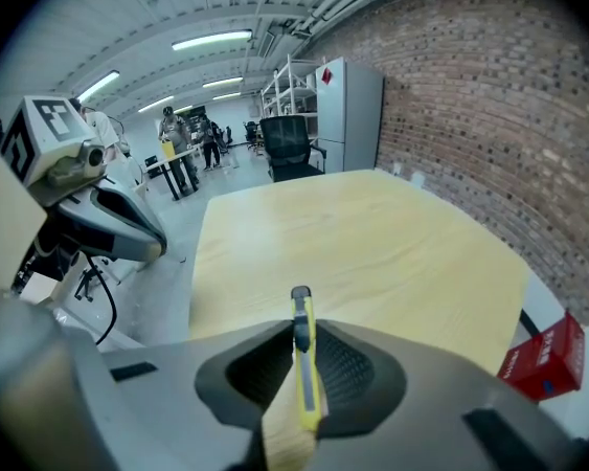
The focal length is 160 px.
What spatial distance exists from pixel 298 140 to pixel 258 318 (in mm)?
1722

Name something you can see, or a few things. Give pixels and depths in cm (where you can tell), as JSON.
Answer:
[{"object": "slim yellow utility knife", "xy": [304, 360]}, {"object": "wooden table", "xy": [357, 248], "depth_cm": 22.4}]

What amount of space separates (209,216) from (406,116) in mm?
1882

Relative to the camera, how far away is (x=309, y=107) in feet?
9.013

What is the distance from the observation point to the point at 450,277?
0.522ft

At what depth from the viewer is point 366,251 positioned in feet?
0.713

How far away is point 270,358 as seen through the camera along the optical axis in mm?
72

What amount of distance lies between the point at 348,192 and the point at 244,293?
34.0cm

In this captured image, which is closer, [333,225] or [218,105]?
[333,225]

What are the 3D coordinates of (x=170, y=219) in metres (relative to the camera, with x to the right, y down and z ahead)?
(-1.857, -0.253, 2.051)

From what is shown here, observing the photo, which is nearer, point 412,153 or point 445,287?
point 445,287

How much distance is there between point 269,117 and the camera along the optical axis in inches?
54.69

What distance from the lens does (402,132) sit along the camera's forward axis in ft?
4.115

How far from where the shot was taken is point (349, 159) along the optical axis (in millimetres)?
1565

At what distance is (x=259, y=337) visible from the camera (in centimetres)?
7.4

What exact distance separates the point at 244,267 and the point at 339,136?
5.559ft

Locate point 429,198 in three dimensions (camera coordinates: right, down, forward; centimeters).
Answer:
(37.5, -10.9, 35.1)

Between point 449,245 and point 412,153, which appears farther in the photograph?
point 412,153
